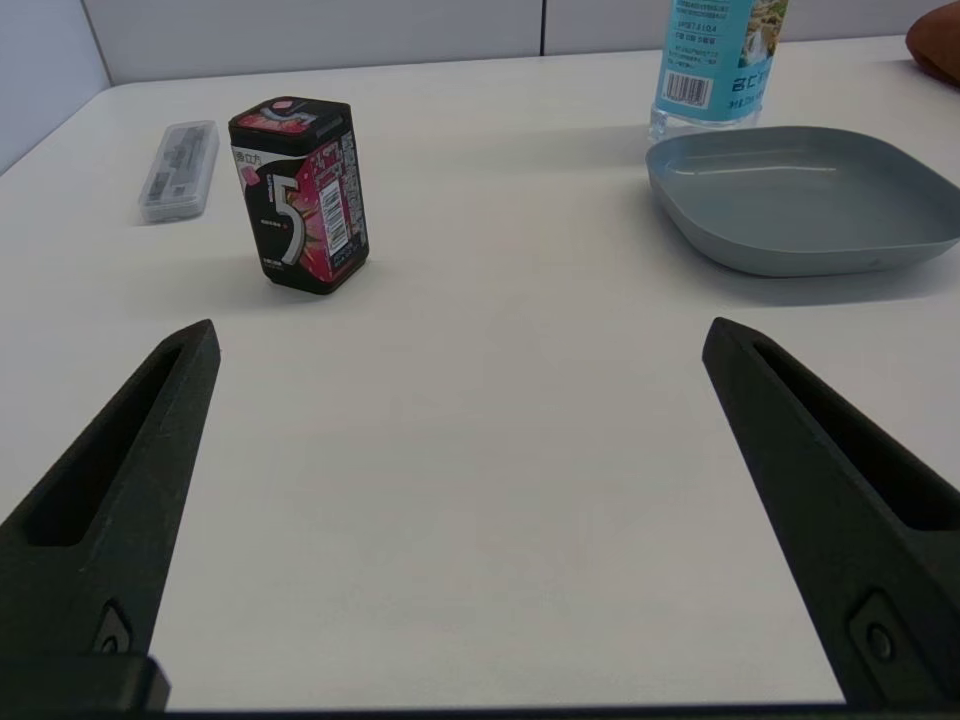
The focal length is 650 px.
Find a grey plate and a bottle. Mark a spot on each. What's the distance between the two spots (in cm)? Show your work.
Grey plate: pixel (796, 201), depth ≈ 34.8 cm
Bottle: pixel (725, 31), depth ≈ 36.3 cm
Difference in the image plane ≈ 10.5 cm
Depth difference = 36.3 - 34.8 = 1.5 cm
Straight-line distance = √(difference in the image plane² + depth difference²) = √(10.5² + 1.5²) = 10.6 cm
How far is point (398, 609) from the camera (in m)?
0.190
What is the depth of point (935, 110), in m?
0.438
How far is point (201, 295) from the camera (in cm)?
32.4
